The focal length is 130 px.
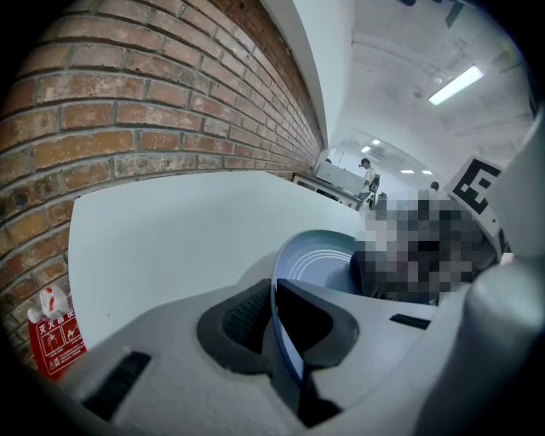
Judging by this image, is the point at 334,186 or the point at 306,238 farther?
the point at 334,186

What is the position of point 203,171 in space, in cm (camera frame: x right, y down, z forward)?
(-24.4, -15.8, 40.9)

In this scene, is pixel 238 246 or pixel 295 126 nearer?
pixel 238 246

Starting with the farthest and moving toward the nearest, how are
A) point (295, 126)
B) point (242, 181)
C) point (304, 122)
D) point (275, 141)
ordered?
1. point (304, 122)
2. point (295, 126)
3. point (275, 141)
4. point (242, 181)

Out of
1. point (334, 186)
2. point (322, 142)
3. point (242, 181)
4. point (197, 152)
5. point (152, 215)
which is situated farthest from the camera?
point (322, 142)

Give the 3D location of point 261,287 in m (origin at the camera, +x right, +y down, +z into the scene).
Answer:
(-0.009, 0.055, 0.091)

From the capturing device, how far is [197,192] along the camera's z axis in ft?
0.910

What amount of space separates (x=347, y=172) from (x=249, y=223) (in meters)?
1.753

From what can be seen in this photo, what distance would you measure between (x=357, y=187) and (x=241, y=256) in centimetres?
179.7

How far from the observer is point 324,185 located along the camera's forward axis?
54.84 inches

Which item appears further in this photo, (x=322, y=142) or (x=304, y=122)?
(x=322, y=142)

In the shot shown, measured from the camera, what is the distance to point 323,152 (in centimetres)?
278.5

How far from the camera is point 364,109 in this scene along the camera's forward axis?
2080 mm

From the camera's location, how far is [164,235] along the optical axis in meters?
0.145

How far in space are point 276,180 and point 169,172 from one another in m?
0.457

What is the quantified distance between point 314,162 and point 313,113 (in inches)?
56.93

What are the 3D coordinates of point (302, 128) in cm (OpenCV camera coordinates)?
(28.3, -84.9, 108.0)

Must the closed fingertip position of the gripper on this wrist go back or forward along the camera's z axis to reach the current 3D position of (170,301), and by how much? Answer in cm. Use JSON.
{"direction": "back", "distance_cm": 2.4}

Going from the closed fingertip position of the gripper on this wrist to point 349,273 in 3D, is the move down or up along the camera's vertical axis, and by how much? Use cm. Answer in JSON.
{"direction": "down", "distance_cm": 3.3}

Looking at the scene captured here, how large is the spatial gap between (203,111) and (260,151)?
0.403 metres

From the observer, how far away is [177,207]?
20.5 cm

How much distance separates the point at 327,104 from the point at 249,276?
148.7 centimetres

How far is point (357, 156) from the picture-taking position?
360.4 centimetres

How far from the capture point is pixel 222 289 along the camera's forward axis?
11.9cm

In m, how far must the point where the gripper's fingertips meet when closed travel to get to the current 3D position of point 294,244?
0.050

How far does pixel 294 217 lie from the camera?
12.56 inches

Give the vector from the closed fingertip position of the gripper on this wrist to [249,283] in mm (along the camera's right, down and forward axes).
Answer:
(-35, 23, 24)
